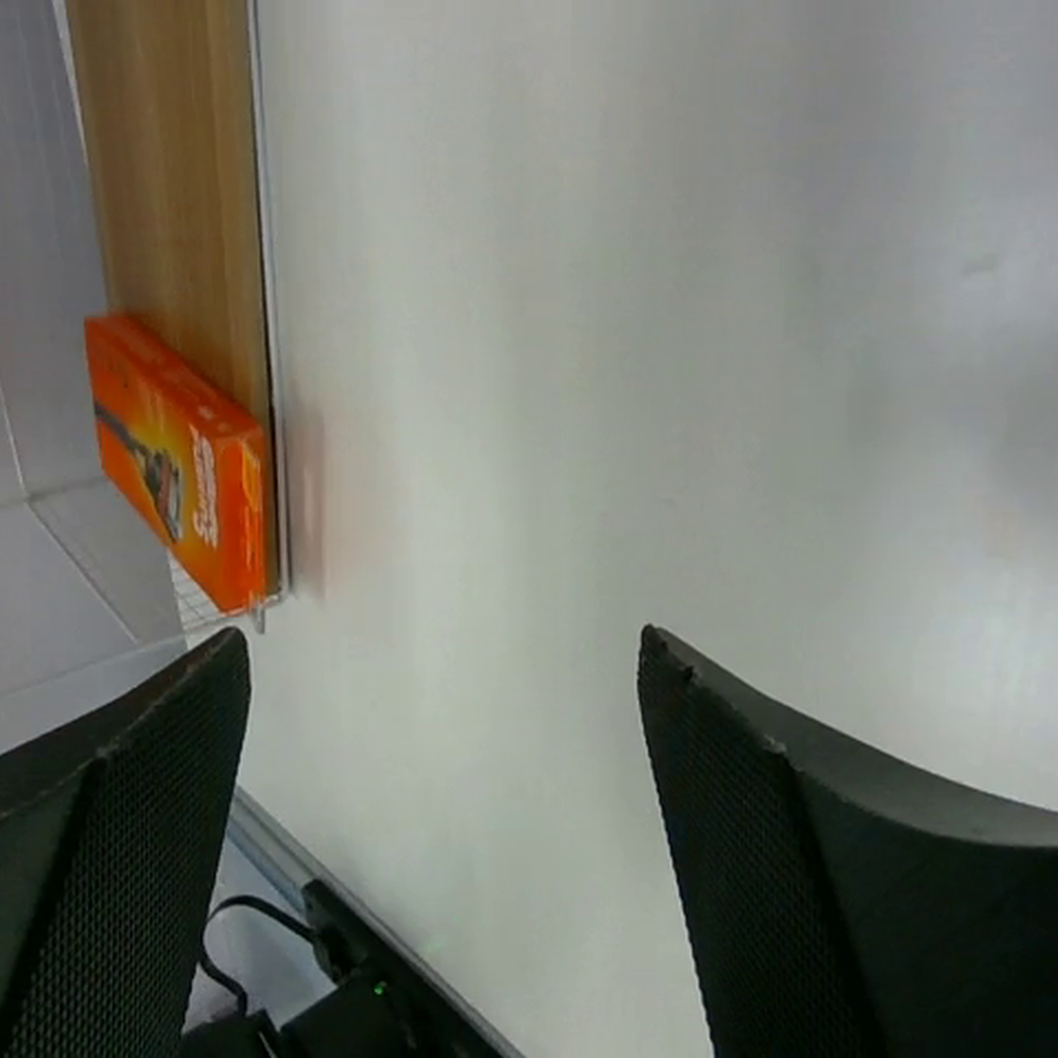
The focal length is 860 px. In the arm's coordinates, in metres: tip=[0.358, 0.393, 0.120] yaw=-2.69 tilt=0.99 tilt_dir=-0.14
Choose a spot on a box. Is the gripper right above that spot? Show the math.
Box: pixel (181, 450)
Going straight down, the gripper lands at: (788, 510)
Gap right in the picture: about -0.293 m
Gap up in the picture: about -0.042 m, after correcting for the viewing angle (in raw pixels, the point is above the landing spot)
Picture right, in the arm's axes = (cos(yaw), sin(yaw)) = (cos(-2.69), sin(-2.69)) = (-0.900, -0.436)
Picture up, in the arm's axes = (-sin(yaw), cos(yaw)) = (0.436, -0.900)
Move = gap right * picture right + gap up * picture up = -0.293 * (-0.900, -0.436) + (-0.042) * (0.436, -0.900) = (0.245, 0.166) m
Target = tip + move = (0.358, 0.393) + (0.245, 0.166) = (0.603, 0.559) m
Distance to move = sqrt(0.245^2 + 0.166^2) = 0.296 m
Lined up (within 0.02 m)? 0.296 >= 0.02, so no
